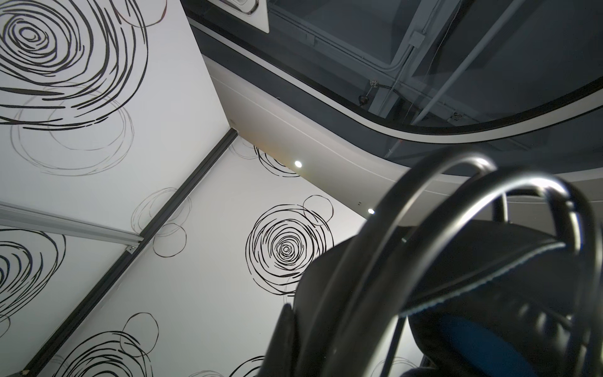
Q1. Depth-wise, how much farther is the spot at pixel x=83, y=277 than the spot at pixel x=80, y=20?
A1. 10.8 in

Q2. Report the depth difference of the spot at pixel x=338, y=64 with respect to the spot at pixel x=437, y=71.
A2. 11.0 in

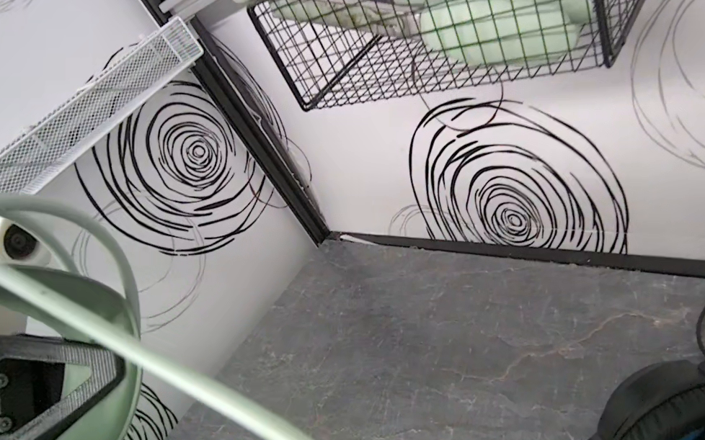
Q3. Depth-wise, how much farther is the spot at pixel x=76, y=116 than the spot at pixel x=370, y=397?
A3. 4.6 in

